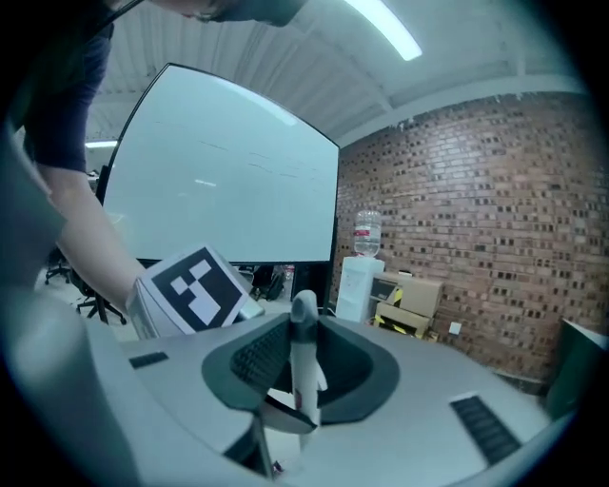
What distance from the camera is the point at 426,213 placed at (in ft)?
3.50

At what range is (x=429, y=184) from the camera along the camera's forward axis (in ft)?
3.40

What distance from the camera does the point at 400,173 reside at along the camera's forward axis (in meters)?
1.28

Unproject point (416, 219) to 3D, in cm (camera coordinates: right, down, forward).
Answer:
(107.3, -19.6, 115.2)

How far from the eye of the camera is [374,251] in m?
1.28

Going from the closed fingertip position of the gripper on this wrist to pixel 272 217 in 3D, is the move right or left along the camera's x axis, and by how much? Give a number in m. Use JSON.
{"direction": "left", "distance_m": 0.144}

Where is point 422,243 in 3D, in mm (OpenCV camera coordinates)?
(1091, 30, 1088)

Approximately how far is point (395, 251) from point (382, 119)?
5.655ft

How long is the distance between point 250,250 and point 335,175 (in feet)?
2.59

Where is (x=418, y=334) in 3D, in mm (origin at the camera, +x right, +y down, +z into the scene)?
(771, 637, 704)

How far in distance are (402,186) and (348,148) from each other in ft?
3.61

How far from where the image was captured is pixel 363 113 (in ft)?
5.36

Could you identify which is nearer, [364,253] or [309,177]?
[309,177]

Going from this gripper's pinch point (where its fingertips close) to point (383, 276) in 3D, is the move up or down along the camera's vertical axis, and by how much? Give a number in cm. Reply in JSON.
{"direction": "down", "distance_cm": 25.7}

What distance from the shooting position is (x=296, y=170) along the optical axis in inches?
29.82

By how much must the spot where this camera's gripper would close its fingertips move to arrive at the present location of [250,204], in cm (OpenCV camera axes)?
(-22.9, -21.3, 50.3)

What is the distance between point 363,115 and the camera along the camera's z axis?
1661mm

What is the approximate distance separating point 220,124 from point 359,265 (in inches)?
54.13

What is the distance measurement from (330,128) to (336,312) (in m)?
2.80

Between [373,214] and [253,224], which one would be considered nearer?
[253,224]

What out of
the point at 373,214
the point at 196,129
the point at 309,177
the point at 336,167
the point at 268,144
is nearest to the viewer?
the point at 196,129

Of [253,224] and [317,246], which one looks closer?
[253,224]

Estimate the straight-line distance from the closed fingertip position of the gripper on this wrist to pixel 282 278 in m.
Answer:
2.15

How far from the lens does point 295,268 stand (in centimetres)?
206.1

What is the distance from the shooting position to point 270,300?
2.04 metres

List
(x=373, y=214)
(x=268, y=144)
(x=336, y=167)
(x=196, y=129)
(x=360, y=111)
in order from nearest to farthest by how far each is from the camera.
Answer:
(x=196, y=129) < (x=268, y=144) < (x=336, y=167) < (x=373, y=214) < (x=360, y=111)

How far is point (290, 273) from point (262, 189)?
1.76 m
